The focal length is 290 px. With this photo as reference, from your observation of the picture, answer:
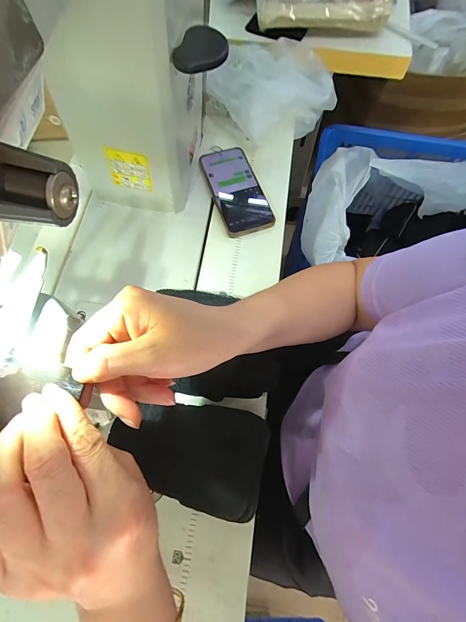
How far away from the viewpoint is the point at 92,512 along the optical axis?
0.138 metres

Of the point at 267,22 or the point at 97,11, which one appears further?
the point at 267,22

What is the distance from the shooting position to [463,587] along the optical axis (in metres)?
0.144

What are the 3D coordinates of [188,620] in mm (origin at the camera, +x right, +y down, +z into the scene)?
(-43, 298, 282)

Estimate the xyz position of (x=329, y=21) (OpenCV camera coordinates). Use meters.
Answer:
(0.166, -0.502, 0.508)

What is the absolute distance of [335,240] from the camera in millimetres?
580

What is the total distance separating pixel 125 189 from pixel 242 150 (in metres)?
0.206

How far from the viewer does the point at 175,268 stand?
0.414 meters

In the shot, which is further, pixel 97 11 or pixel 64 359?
pixel 97 11

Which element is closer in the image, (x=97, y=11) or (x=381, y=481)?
(x=381, y=481)

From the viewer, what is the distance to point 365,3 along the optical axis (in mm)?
477

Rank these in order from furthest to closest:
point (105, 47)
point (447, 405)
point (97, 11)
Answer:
point (105, 47), point (97, 11), point (447, 405)

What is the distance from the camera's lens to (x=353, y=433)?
220mm

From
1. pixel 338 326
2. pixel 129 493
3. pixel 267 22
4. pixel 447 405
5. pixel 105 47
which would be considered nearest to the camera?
pixel 129 493

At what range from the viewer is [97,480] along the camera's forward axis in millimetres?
148

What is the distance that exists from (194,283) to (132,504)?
294 mm

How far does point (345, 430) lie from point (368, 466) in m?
0.028

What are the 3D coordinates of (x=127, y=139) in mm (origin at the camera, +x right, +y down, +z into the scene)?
(-116, -190, 325)

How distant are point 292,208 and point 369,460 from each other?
3.927 ft

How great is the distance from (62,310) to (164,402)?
3.76 inches

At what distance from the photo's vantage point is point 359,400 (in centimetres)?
22.5

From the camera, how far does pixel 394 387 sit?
0.205m

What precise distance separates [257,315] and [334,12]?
58.9cm
